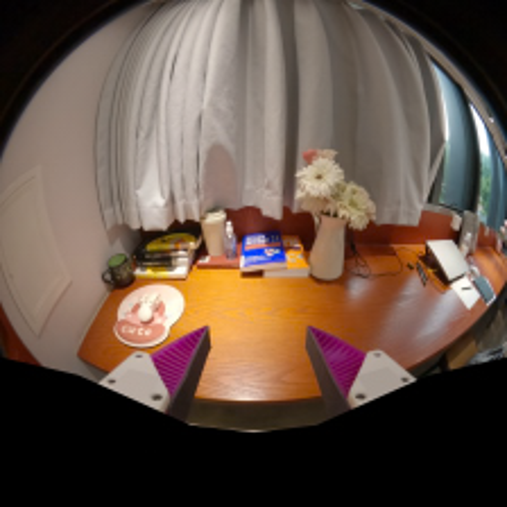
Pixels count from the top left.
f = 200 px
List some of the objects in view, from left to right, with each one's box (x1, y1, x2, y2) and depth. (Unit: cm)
1. dark green mug: [102, 254, 136, 287], 55.5 cm
2. white cup: [201, 210, 226, 256], 62.8 cm
3. clear plastic bottle: [224, 222, 238, 258], 64.9 cm
4. blue book: [240, 231, 287, 272], 67.4 cm
5. orange book: [265, 235, 310, 278], 64.2 cm
6. white flower: [297, 158, 344, 199], 43.5 cm
7. white flower: [297, 192, 328, 215], 49.4 cm
8. white vase: [310, 215, 346, 281], 58.1 cm
9. white flower: [324, 181, 376, 229], 45.1 cm
10. black cable: [346, 235, 403, 278], 69.4 cm

